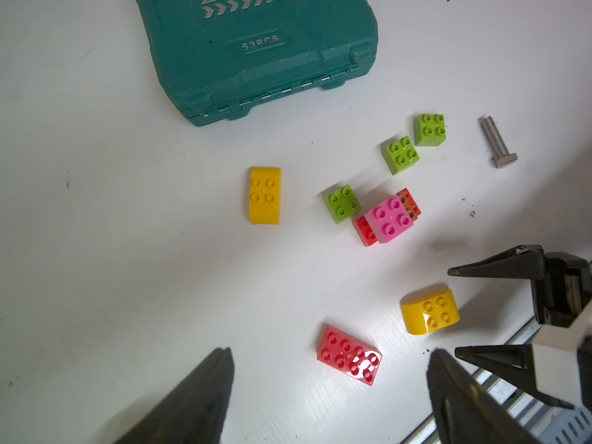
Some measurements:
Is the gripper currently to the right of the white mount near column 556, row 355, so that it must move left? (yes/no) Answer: no
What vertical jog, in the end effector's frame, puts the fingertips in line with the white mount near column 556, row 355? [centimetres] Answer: down 5.5
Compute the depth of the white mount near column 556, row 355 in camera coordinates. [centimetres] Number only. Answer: 15.9
